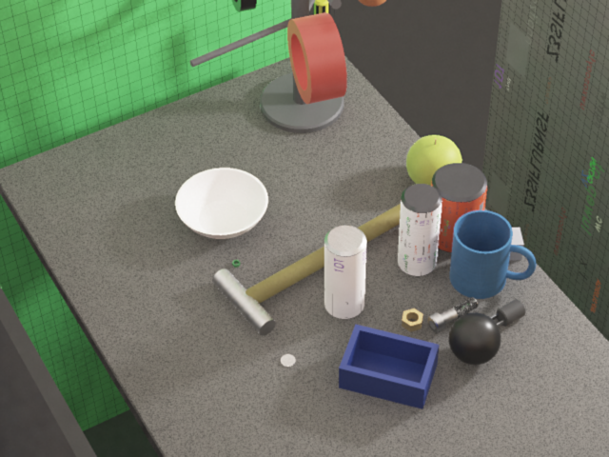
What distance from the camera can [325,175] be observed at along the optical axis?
2.041 metres

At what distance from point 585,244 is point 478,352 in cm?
78.6

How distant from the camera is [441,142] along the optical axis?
1.981m

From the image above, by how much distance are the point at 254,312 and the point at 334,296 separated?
0.107 meters

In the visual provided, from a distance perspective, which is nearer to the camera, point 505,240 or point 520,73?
point 505,240

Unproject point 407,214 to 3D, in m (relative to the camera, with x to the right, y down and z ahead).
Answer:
(0.134, -0.018, 1.824)

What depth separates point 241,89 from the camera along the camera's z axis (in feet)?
7.115

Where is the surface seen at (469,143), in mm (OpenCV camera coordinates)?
(389, -200, 3300)

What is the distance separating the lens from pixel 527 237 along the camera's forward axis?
2668 millimetres

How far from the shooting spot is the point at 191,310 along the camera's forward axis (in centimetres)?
187.3

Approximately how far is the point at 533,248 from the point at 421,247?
0.852 m

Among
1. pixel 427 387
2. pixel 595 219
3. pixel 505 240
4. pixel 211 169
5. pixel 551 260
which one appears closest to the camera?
pixel 427 387

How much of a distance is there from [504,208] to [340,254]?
1.005 metres

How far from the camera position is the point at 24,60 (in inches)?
82.01

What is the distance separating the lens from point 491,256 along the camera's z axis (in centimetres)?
181.8

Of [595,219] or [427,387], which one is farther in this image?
[595,219]

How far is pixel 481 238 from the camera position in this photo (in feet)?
6.236
